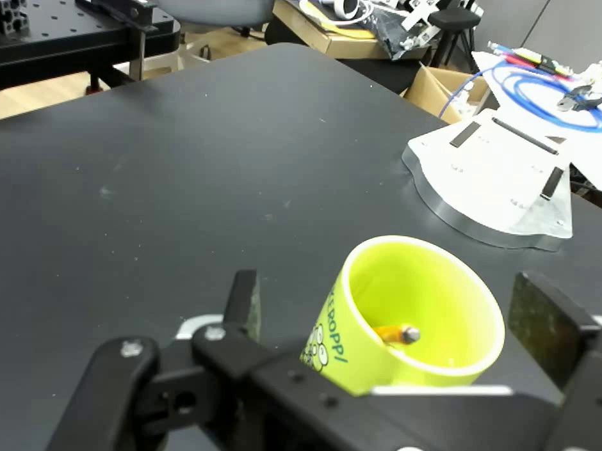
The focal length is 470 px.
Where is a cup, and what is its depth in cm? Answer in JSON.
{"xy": [404, 283], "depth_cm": 27.5}
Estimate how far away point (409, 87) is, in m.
1.559
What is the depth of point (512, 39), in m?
2.521
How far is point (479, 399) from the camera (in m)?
0.094
